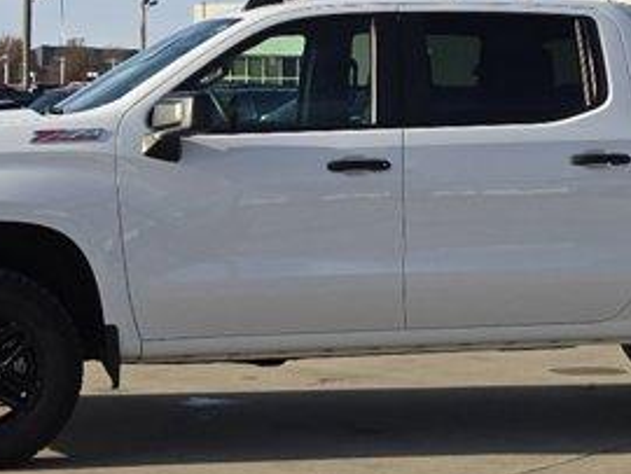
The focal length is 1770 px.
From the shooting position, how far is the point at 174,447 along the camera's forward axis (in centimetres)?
825

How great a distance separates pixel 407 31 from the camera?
788 cm

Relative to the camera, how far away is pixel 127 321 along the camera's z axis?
7.58 m

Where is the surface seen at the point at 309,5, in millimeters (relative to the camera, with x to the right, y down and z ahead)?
(-26, -1025, 7821)

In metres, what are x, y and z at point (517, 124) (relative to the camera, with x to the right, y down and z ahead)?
(0.89, -0.50, 7.79)

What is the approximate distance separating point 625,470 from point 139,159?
8.17ft

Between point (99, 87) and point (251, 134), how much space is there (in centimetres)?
85

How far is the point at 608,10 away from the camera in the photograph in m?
8.14

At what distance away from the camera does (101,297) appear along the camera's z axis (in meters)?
7.56

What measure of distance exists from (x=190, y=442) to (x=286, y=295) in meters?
1.12

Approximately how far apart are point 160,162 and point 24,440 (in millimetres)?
1313

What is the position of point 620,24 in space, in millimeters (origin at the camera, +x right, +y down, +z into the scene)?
(1411, -983, 8123)

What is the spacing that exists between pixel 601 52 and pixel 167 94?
1.99 meters

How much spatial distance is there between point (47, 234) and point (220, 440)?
1.45 m

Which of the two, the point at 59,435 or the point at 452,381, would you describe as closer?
the point at 59,435

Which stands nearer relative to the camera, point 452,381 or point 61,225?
point 61,225

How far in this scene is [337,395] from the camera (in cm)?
961

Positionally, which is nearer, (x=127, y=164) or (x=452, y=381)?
(x=127, y=164)

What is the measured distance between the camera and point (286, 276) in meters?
7.61

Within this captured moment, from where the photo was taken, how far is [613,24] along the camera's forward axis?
810 centimetres

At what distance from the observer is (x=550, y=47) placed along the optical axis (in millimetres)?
7959
